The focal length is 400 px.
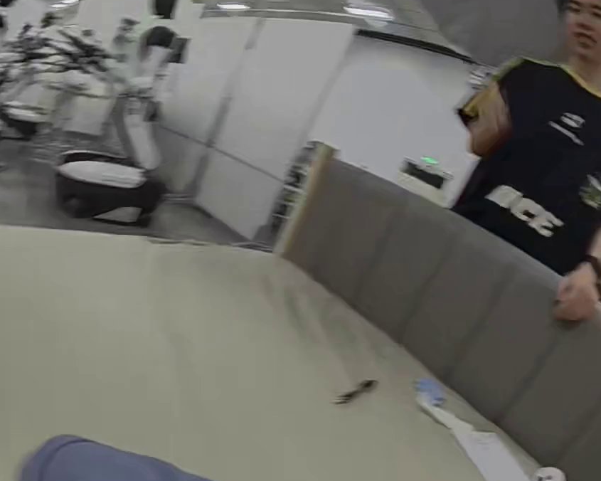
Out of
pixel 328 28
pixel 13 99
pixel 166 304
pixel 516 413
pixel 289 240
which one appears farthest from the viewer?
pixel 13 99

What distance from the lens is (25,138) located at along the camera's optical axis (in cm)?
381.2

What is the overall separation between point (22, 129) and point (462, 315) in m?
4.698

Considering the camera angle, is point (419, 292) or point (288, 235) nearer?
point (419, 292)

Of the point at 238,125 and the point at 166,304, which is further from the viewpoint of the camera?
the point at 238,125

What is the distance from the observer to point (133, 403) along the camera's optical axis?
14.50 inches

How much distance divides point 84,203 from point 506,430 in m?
2.283

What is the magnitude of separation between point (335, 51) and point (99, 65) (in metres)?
1.507

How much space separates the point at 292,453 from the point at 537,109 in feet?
3.105

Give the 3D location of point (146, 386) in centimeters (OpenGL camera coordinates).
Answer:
(-17.1, -16.1, -40.8)

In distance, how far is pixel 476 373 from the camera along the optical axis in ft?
2.748

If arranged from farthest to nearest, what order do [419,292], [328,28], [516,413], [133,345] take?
[328,28] → [419,292] → [516,413] → [133,345]

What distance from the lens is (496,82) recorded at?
37.72 inches

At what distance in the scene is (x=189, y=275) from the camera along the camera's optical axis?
79.8cm

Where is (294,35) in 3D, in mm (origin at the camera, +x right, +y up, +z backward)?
(21, 1570, -2915)

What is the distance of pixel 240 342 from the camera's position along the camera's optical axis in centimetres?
61.4

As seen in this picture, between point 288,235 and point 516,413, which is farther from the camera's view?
point 288,235

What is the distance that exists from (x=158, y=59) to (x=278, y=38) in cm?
125.3

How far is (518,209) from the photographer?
88.1 cm

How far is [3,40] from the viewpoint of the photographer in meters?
2.494

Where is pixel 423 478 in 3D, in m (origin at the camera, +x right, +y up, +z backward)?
(0.181, -0.305, -0.469)

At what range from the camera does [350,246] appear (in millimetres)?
1123

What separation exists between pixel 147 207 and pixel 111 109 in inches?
26.08
